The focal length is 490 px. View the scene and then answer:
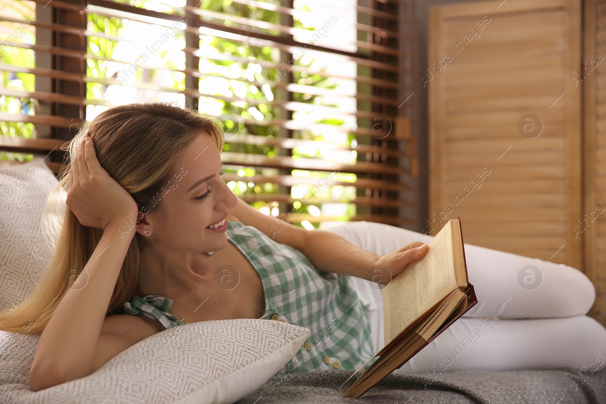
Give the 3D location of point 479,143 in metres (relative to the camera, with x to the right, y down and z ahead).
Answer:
(0.87, -0.29, 2.43)

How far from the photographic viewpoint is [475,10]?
2.39 meters

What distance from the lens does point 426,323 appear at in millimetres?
708

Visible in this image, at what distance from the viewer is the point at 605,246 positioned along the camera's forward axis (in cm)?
221

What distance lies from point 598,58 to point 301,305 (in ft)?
6.42

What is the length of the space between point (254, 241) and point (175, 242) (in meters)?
0.25

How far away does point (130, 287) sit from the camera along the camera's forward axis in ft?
3.26

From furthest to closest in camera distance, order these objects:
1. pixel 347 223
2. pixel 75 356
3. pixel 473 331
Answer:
pixel 347 223 > pixel 473 331 > pixel 75 356

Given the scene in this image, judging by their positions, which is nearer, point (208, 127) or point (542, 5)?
point (208, 127)

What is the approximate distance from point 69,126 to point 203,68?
89 cm

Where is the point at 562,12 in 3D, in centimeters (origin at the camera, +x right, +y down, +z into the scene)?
(120, -88, 229)

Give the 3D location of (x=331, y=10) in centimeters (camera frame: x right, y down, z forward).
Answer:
(14, -91, 234)

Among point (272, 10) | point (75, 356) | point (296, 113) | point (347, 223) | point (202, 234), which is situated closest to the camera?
point (75, 356)

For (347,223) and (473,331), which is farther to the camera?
(347,223)

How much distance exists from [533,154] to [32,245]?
2136mm

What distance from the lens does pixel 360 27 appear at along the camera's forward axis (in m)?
2.32

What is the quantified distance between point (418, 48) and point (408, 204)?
0.87 m

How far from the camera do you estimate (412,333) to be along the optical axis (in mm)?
734

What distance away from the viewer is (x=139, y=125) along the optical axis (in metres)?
0.93

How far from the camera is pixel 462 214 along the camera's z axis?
244 cm

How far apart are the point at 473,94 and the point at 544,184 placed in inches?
21.4

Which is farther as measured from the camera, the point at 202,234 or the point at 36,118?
the point at 36,118

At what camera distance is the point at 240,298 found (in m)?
1.06
